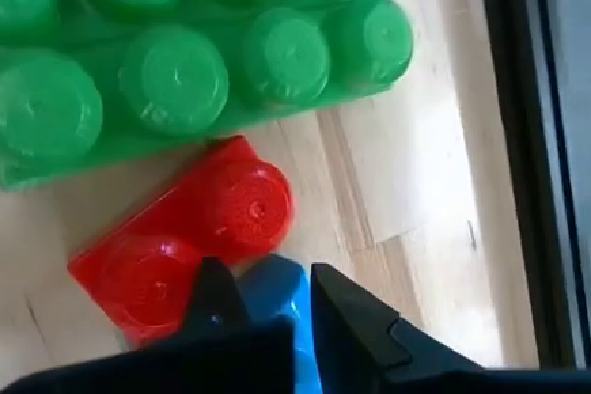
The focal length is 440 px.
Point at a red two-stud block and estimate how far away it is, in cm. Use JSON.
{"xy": [220, 216], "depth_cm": 12.1}
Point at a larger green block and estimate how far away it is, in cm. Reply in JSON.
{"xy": [124, 56], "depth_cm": 10.8}
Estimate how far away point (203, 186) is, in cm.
12.4
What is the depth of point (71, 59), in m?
0.102
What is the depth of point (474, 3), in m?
0.194
